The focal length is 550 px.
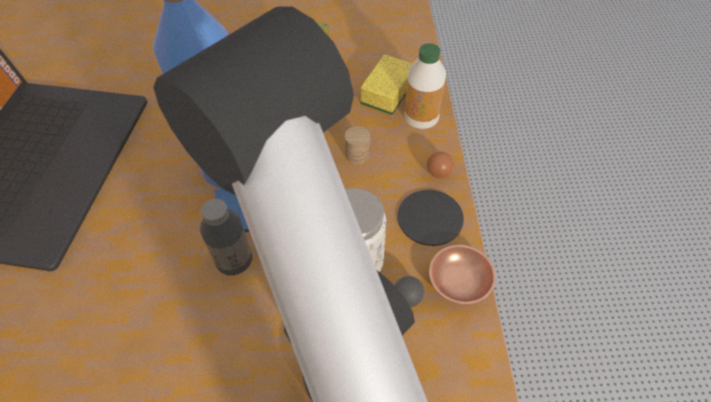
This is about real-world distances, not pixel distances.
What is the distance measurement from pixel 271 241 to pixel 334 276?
4.4 centimetres

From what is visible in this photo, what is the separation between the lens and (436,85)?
2.628 feet

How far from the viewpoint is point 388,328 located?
32.6cm

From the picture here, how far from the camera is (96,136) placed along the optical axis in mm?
855

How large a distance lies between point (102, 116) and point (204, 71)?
65.5 cm

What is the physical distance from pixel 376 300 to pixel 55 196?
0.647m

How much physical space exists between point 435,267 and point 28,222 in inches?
22.36

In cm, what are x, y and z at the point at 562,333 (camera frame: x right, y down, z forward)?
(54.9, 35.3, 144.9)

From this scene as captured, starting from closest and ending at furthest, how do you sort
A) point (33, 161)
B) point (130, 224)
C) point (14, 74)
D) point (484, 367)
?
1. point (484, 367)
2. point (130, 224)
3. point (33, 161)
4. point (14, 74)

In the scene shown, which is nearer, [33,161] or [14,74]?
[33,161]

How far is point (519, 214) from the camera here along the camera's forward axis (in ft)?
5.475

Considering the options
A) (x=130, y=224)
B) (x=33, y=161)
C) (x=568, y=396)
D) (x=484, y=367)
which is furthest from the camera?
(x=568, y=396)

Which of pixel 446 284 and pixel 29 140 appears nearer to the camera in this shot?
pixel 446 284

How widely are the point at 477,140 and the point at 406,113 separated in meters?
1.029

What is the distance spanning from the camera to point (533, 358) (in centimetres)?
141.2

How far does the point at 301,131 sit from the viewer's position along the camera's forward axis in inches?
13.03

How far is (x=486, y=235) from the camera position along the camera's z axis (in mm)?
1627

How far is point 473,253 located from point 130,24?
0.776 meters

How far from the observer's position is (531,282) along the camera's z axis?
5.041ft

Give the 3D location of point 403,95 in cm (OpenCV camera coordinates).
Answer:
(8.0, -17.7, 91.0)

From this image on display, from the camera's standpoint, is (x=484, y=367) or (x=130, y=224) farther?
(x=130, y=224)

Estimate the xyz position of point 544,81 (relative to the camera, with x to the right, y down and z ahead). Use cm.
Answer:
(69.5, -43.9, 200.6)

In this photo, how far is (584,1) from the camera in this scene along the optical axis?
7.486 feet
